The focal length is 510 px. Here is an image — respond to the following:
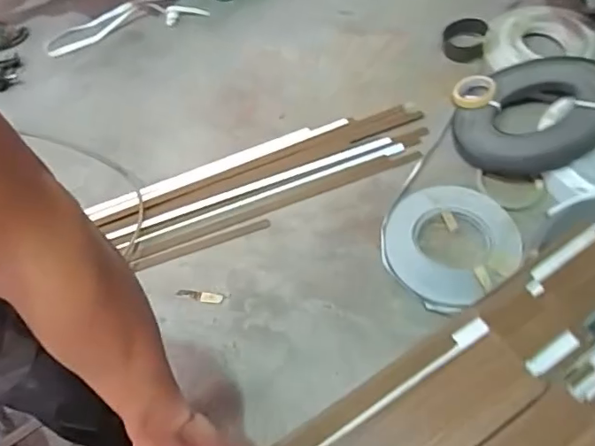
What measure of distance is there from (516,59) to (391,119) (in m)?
0.39

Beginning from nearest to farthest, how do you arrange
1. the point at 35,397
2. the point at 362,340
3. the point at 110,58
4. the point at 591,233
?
the point at 35,397 → the point at 591,233 → the point at 362,340 → the point at 110,58

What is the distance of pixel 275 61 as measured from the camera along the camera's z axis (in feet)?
4.66

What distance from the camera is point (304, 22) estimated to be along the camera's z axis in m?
1.51

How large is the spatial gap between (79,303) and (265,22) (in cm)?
138.2

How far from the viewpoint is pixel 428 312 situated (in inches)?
38.30

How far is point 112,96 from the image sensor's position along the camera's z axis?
1.38m

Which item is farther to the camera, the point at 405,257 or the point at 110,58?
the point at 110,58

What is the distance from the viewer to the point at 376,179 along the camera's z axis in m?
1.15

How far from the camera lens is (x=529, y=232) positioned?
1.07 m

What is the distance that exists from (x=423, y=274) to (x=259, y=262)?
34.4cm

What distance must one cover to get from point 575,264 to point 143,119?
1069mm

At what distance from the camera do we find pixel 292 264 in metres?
1.08

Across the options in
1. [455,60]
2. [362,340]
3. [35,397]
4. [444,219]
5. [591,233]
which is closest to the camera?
[35,397]

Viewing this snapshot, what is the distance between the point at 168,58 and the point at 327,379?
1005 mm

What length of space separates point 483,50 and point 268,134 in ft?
1.99

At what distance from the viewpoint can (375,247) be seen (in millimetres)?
1069

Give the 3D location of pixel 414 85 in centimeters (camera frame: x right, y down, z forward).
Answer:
(30.9, -36.1, 131.7)

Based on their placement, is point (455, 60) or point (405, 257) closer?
point (405, 257)

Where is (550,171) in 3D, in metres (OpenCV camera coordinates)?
(0.545, -0.111, 1.067)

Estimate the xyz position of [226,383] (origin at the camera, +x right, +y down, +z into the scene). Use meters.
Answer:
(-0.126, 0.287, 0.911)

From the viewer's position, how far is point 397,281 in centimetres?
102.6
